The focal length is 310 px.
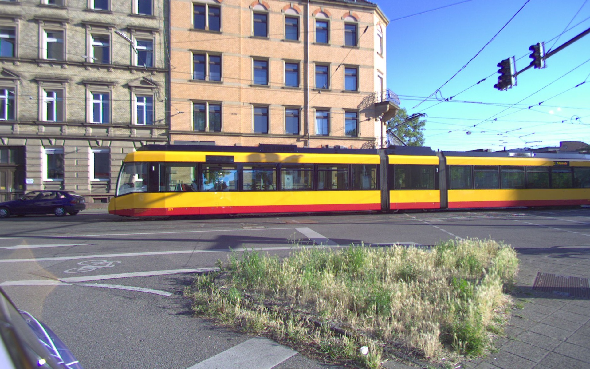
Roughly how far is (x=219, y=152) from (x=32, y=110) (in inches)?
560

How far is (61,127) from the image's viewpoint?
19376 millimetres

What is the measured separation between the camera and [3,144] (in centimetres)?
1860

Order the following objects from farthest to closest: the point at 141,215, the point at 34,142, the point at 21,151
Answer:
the point at 21,151 → the point at 34,142 → the point at 141,215

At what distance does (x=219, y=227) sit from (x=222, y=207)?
115 inches

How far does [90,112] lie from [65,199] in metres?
6.77

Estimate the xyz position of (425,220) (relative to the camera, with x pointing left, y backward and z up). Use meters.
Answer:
(-5.60, -12.70, -1.46)

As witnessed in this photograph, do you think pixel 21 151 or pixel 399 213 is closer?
pixel 399 213

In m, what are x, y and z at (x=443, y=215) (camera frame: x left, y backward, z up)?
(-7.26, -14.49, -1.47)

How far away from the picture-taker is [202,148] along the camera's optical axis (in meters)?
13.7

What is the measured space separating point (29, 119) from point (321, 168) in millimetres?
18273

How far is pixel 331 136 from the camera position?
76.0 feet

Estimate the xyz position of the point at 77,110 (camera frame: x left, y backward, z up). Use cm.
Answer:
(1361, -1960, 452)

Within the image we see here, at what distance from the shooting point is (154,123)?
20572 mm

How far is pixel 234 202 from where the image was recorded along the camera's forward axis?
13738 millimetres

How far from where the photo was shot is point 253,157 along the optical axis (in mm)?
13983

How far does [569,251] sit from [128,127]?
72.5 feet

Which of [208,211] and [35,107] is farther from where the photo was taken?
[35,107]

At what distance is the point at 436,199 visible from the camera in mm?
16048

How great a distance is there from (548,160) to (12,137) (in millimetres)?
32066

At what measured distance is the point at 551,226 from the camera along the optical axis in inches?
399

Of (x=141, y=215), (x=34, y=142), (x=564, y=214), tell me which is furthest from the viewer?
(x=34, y=142)
